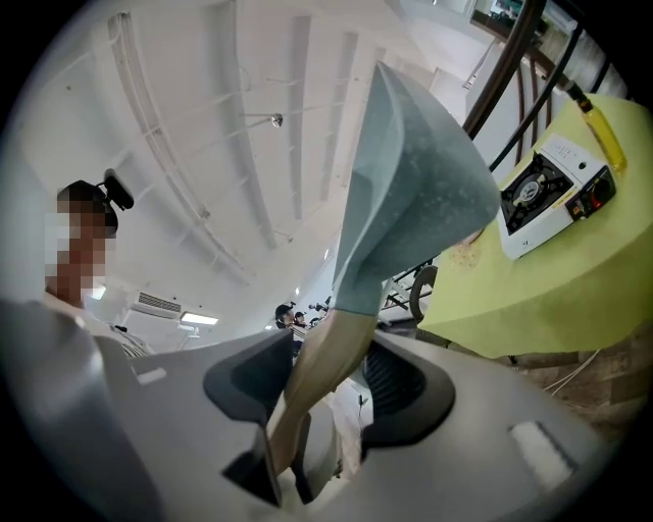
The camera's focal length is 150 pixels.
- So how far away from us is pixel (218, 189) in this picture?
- Around 7.2 ft.
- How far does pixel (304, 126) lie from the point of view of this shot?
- 9.8 ft.
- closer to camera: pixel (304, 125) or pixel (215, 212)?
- It's pixel (215, 212).
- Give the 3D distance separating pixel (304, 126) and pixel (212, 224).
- Around 9.7 ft.
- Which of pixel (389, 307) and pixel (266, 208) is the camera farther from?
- That's pixel (266, 208).
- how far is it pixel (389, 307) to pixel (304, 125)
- It comes to 13.9 ft.
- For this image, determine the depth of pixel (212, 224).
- Approximately 7.9 ft.
